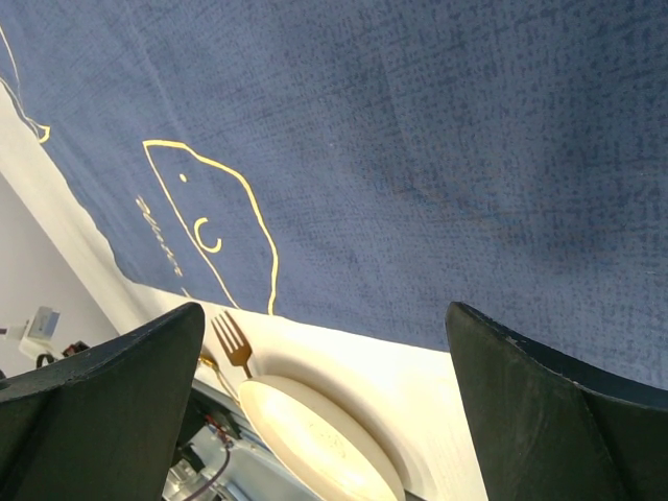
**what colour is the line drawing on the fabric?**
pale yellow

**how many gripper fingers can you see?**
There are two gripper fingers.

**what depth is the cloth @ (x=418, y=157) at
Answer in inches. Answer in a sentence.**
Its depth is about 6.4 inches.

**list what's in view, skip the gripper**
cloth, fork, oval dish, some cables

